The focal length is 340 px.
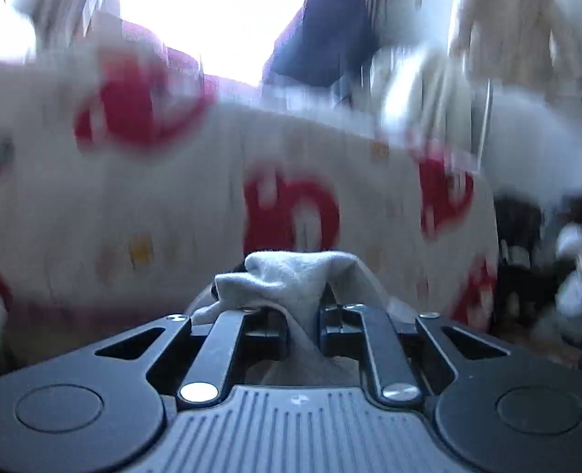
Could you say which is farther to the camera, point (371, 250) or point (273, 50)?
point (273, 50)

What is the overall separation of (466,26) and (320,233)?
1033 millimetres

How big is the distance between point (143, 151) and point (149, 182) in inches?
1.90

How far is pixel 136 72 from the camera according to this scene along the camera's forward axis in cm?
48.1

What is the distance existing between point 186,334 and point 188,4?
2661 millimetres

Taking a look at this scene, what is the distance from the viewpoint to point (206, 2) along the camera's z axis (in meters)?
2.042

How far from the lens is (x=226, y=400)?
62 mm

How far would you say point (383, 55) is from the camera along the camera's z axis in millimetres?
1775

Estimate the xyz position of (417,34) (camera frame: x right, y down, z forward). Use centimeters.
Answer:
(84.5, -134.2, 189.8)

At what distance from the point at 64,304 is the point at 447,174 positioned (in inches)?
32.36

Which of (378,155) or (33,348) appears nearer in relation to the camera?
(33,348)

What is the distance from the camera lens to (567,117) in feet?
3.483

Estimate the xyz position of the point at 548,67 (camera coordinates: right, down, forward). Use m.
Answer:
(1.084, -0.702, 1.011)

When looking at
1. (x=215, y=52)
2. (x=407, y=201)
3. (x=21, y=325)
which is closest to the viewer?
(x=21, y=325)

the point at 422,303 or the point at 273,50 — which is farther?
the point at 273,50

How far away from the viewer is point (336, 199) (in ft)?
2.010

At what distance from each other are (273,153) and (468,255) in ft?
1.929

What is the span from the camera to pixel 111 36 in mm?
482

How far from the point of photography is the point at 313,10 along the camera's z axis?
209.2 centimetres

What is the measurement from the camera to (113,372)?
0.065 meters

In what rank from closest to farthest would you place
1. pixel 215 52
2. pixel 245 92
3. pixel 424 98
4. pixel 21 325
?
pixel 21 325 < pixel 245 92 < pixel 424 98 < pixel 215 52

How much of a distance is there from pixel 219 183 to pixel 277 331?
0.445 metres

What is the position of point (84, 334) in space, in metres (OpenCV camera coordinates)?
(-0.323, 0.156, 0.453)
